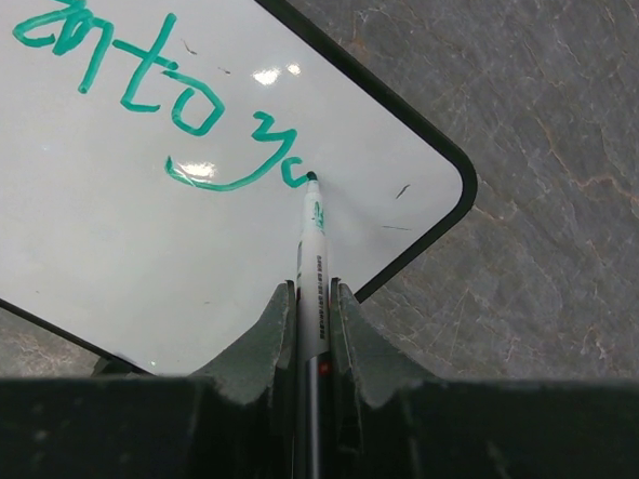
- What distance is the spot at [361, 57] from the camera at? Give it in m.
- 0.332 m.
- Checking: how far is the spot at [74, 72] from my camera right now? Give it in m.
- 0.168 m.
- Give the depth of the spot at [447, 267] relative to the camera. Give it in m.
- 0.368 m.
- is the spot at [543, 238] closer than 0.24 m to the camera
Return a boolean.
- False
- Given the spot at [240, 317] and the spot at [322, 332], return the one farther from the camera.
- The spot at [240, 317].
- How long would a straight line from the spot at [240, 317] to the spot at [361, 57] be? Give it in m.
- 0.206 m.
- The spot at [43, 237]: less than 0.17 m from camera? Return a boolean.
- False
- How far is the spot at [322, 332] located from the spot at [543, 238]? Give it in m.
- 0.339 m.
